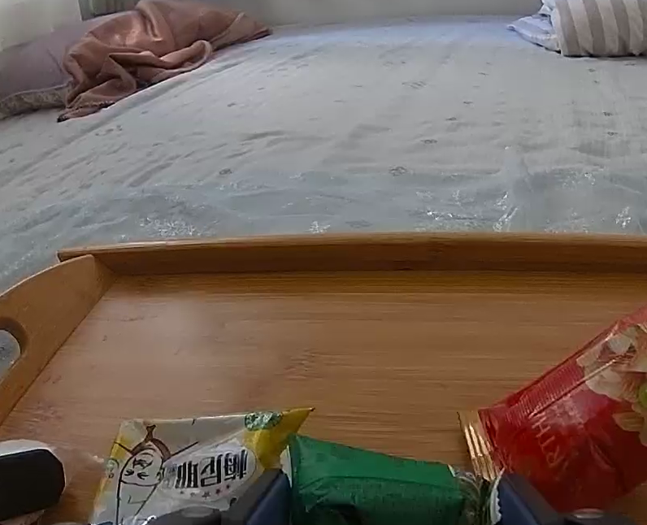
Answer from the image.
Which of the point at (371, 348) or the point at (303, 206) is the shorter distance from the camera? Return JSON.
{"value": "point at (371, 348)"}
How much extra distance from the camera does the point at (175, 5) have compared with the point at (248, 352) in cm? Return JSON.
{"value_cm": 109.1}
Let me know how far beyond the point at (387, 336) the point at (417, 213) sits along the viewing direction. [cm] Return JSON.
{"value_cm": 12.0}
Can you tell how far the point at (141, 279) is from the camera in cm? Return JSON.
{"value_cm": 33.3}
